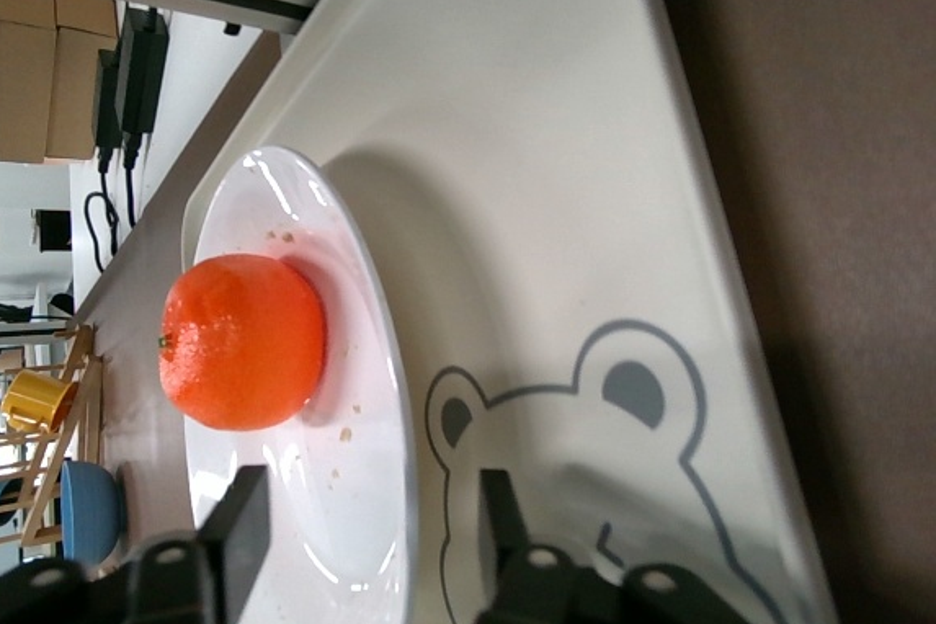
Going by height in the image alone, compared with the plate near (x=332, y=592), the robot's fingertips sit higher.
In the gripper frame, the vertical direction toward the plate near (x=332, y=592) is down.
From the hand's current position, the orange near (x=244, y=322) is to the left.
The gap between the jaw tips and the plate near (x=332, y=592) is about 13.1cm.
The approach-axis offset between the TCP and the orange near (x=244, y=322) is 8.4cm.
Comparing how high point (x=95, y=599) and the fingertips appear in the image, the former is lower.
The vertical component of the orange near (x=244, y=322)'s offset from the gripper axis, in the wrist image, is 3.1cm up.
